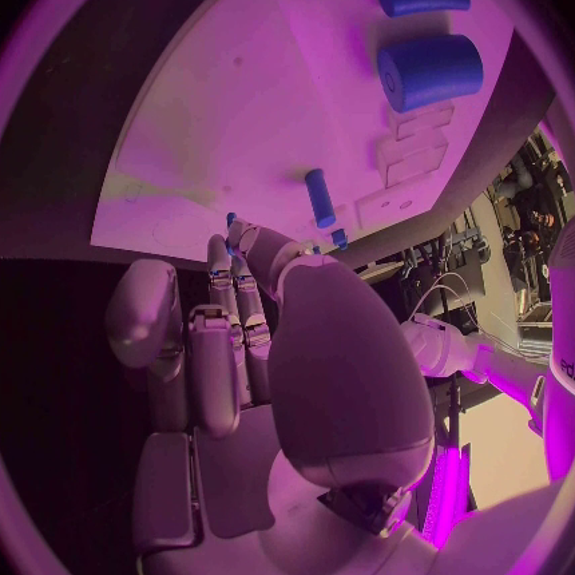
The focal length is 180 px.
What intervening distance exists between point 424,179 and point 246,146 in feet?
0.760

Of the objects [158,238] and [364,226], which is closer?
[158,238]

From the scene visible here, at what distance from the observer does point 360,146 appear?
5.32 inches

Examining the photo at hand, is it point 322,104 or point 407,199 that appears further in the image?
point 407,199

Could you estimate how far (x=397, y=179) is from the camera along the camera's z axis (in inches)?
6.15

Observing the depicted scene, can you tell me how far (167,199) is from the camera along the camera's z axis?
0.128 meters

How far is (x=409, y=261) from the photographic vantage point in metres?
1.428

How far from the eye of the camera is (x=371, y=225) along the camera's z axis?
305 millimetres

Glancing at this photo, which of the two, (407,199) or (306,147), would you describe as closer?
(306,147)

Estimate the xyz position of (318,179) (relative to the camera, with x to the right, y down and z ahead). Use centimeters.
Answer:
(2.6, -7.2, 14.0)

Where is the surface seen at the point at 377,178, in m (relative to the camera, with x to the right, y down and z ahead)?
(0.107, -0.104, 0.184)

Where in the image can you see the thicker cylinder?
[429,68]

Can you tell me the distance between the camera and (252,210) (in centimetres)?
18.7

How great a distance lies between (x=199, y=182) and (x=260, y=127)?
60mm

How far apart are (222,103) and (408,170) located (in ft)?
0.566

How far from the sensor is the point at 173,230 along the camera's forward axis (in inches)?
6.64

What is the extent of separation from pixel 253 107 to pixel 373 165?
0.435 feet

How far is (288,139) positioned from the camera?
0.117 m
